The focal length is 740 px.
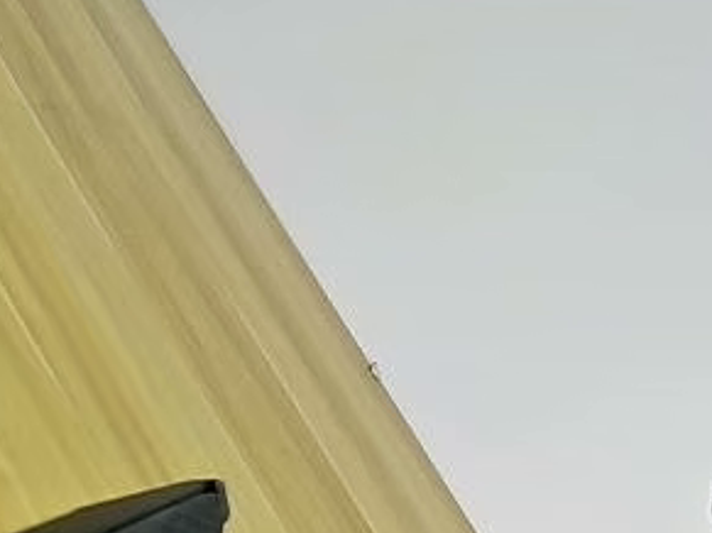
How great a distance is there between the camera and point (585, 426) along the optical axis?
594mm

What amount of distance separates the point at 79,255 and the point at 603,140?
413mm

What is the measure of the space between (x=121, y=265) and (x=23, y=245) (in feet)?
0.24

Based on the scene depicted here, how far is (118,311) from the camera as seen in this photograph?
444 millimetres

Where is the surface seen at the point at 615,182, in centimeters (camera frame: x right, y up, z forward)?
(21.5, 7.1, 62.1)

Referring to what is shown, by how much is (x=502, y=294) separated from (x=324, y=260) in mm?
179

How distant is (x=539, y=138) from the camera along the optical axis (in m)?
0.66

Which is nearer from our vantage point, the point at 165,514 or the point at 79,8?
the point at 165,514

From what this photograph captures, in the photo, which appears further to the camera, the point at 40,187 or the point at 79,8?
the point at 79,8

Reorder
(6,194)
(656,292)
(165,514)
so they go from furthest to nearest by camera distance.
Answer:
(656,292)
(6,194)
(165,514)

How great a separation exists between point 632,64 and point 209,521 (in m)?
0.63

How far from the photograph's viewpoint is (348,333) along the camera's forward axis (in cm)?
71.4

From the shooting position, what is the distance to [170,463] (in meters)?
0.38

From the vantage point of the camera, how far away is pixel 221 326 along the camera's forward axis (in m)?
0.53

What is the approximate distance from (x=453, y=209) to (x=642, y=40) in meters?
0.20

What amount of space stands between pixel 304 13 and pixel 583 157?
30.9 cm

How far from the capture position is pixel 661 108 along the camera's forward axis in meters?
0.62

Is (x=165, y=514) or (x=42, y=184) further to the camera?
(x=42, y=184)

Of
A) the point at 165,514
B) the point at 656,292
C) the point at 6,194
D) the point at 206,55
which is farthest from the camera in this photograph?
the point at 206,55

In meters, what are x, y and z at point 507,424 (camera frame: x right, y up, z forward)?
(0.130, -0.134, 0.625)

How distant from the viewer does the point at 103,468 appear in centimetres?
34.3

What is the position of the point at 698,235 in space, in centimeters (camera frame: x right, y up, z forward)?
(27.4, 2.8, 58.4)

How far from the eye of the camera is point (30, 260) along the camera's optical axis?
0.41 metres
